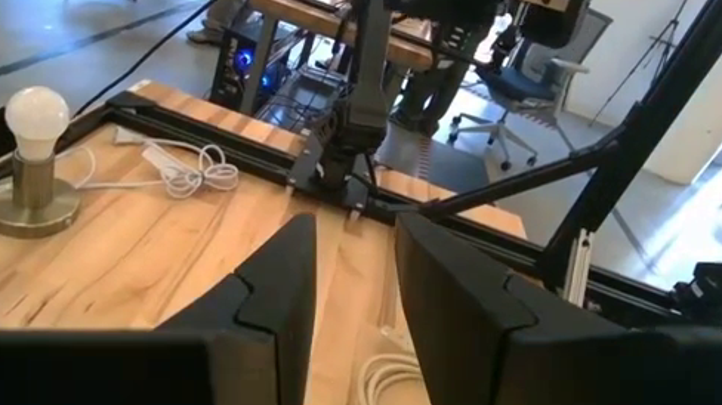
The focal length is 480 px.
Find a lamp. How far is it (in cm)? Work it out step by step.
Position in the image: (31, 200)
Opposite edges: (21, 237), (58, 95)
Span in the image = sqrt((58 - 21)**2 + (237 - 95)**2) = 147 px
Physical span ~ 15.7 cm
Distance = focal length * physical span / span in the image = 480 * 15.7 / 147 = 51.3 cm
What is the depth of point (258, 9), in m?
1.923
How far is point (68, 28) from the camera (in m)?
3.262
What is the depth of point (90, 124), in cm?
72.1
